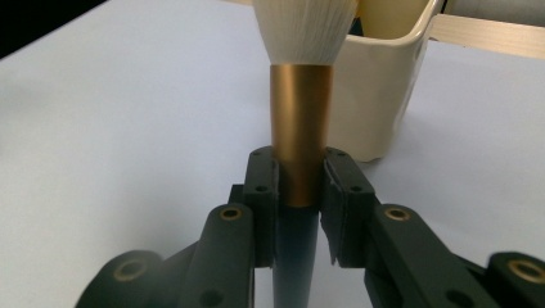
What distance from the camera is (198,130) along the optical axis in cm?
27.6

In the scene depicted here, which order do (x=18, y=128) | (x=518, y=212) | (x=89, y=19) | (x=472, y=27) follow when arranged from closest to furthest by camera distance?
(x=518, y=212) < (x=18, y=128) < (x=472, y=27) < (x=89, y=19)

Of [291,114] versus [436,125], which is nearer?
[291,114]

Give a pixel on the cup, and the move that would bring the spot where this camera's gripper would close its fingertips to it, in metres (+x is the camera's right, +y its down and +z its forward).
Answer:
[386, 84], offset (0.056, -0.048, 0.045)

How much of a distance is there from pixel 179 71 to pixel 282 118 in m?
0.30

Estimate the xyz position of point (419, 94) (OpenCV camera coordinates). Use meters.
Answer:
(0.142, -0.057, 0.265)

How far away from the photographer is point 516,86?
25.4cm

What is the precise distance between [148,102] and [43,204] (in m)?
0.14

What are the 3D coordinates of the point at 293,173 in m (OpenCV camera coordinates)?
(0.007, 0.006, 0.090)

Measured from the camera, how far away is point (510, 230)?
17.9 cm

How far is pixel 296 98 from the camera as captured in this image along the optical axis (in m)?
0.08

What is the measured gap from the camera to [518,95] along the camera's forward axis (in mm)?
247

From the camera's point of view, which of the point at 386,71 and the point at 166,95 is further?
the point at 166,95

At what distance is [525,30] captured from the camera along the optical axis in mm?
331

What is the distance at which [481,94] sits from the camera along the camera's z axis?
0.25 metres

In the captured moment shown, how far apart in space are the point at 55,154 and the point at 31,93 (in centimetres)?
14.5

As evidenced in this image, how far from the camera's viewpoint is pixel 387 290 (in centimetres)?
6.4

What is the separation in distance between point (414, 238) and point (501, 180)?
0.20 meters
